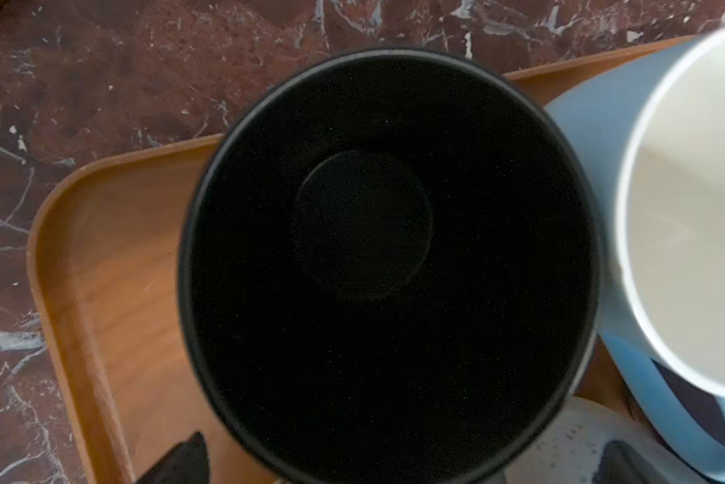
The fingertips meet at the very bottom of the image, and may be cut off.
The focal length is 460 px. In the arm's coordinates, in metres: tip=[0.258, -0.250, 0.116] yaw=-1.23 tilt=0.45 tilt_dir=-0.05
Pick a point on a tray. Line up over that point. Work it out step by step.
Tray: at (101, 280)
Where the gripper would land: (388, 444)
Gap right in the picture ≈ -0.095 m
Gap up in the picture ≈ 0.020 m
Picture right, in the arm's axes = (cos(yaw), sin(yaw)) = (cos(-1.23), sin(-1.23)) = (0.334, -0.942)
Picture up, in the arm's axes = (-sin(yaw), cos(yaw)) = (0.942, 0.334)
Move = gap right · picture right + gap up · picture up = -0.095 · (0.334, -0.942) + 0.020 · (0.942, 0.334) = (-0.013, 0.096) m
New position = tip + move = (0.258, -0.250) + (-0.013, 0.096) = (0.245, -0.154) m
Length of the move = √((-0.013)² + 0.096²) = 0.097 m
Already lined up (within 0.02 m)? 0.097 ≥ 0.02, so no
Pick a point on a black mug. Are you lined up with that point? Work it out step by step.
Black mug: at (385, 265)
Where the gripper would land: (388, 444)
Gap right in the picture ≈ 0.014 m
Gap up in the picture ≈ 0.024 m
Picture right, in the arm's axes = (cos(yaw), sin(yaw)) = (cos(-1.23), sin(-1.23)) = (0.334, -0.942)
Picture up, in the arm's axes = (-sin(yaw), cos(yaw)) = (0.942, 0.334)
Move = gap right · picture right + gap up · picture up = 0.014 · (0.334, -0.942) + 0.024 · (0.942, 0.334) = (0.027, -0.005) m
New position = tip + move = (0.258, -0.250) + (0.027, -0.005) = (0.285, -0.255) m
Length of the move = √(0.027² + (-0.005)²) = 0.027 m
Lined up (within 0.02 m)? 0.027 ≥ 0.02, so no
